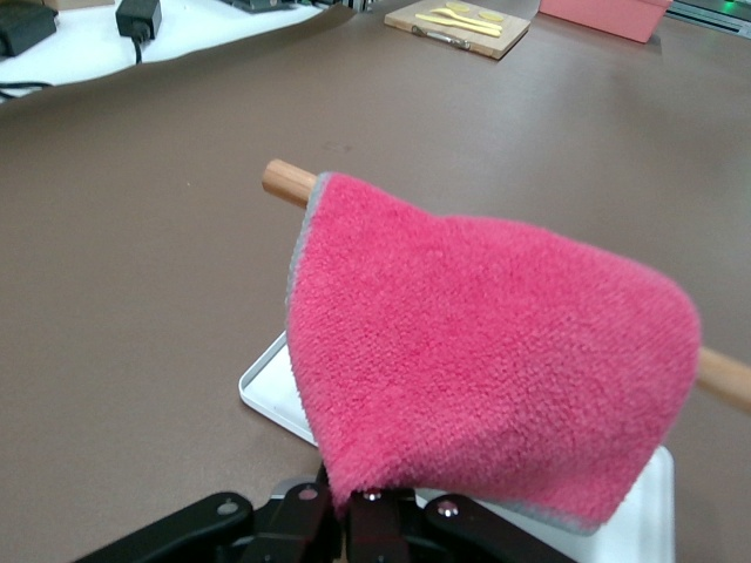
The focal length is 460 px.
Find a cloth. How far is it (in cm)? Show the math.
Position in the image: (505, 363)
Edge pixels: (288, 327), (667, 430)
Size in pixels = √((667 − 288)² + (430 − 327)²) = 393 px
Actual size ≈ 10.6 cm
Depth = focal length × actual size ÷ size in pixels = 460 × 10.6 ÷ 393 = 12.4 cm
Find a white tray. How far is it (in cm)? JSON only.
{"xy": [640, 533], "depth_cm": 23.6}
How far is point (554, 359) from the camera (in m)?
0.115
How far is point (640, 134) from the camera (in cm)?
68.0
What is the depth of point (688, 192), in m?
0.558
